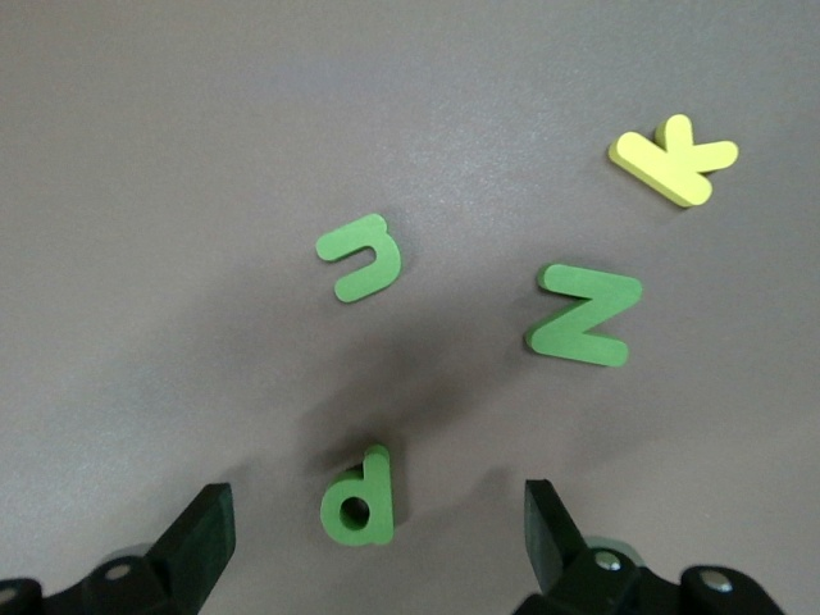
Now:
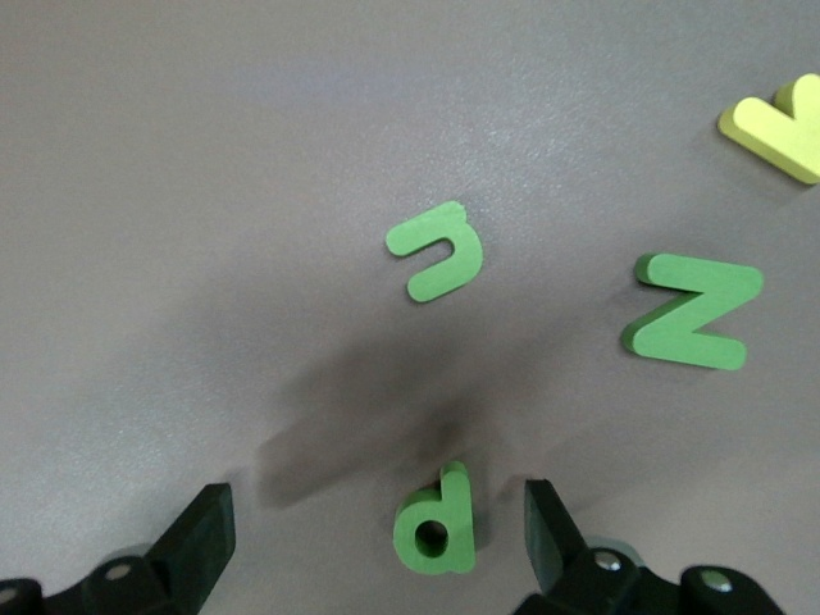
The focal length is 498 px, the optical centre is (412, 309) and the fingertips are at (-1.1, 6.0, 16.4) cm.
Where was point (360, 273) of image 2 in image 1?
[295, 275]
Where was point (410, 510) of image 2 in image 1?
[336, 487]
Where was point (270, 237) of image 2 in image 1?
[216, 242]
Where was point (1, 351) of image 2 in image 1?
out of view
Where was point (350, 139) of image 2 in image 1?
[287, 156]
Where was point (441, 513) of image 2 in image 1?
[363, 490]
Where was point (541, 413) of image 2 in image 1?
[454, 402]
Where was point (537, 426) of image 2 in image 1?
[451, 414]
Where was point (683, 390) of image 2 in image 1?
[576, 384]
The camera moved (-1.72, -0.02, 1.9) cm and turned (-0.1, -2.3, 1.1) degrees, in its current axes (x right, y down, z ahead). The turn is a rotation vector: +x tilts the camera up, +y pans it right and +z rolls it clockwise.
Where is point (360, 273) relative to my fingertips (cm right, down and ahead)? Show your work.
Match in image 1: (295, 275)
Lens distortion: small
Without the rotation = (295, 275) rotated by (0.1, 2.3, -1.1) degrees = (315, 276)
Parallax in x = 315 - 360 = -45 px
Pixels from centre = 315 - 412 = -97 px
Depth = (focal length * move right - pixels from centre * move ahead) / parallax = (498 * (-1.72) - (-97) * 1.9) / (-45) = (-856.56 - (-184.3)) / (-45) = -672.26 / (-45) = 14.9 cm
Right of the camera = (x - centre x) * depth / focal length = (360 - 412) * 14.9 / 498 = -1.6 cm
Down from the camera = (y - centre y) * depth / focal length = (273 - 309) * 14.9 / 498 = -1.1 cm
From the fingertips = (right, down, depth) - fingertips = (-1.6, -1.1, 14.9) - (-1.1, 6.0, 16.4) = (-0.5, -7.1, -1.5) cm
Between the fingers? no
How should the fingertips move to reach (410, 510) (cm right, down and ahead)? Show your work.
Match in image 1: (336, 487)
Lens distortion: small
Without the rotation = (336, 487) rotated by (0.1, 2.3, -1.1) degrees = (360, 486)
Parallax in x = 360 - 410 = -50 px
Pixels from centre = 360 - 412 = -52 px
Depth = (focal length * move right - pixels from centre * move ahead) / parallax = (498 * (-1.72) - (-52) * 1.9) / (-50) = (-856.56 - (-98.8)) / (-50) = -757.76 / (-50) = 15.2 cm
Right of the camera = (x - centre x) * depth / focal length = (410 - 412) * 15.2 / 498 = -0.1 cm
Down from the camera = (y - centre y) * depth / focal length = (510 - 309) * 15.2 / 498 = 6.1 cm
From the fingertips = (right, down, depth) - fingertips = (-0.1, 6.1, 15.2) - (-1.1, 6.0, 16.4) = (1.0, 0.1, -1.2) cm
Between the fingers? yes
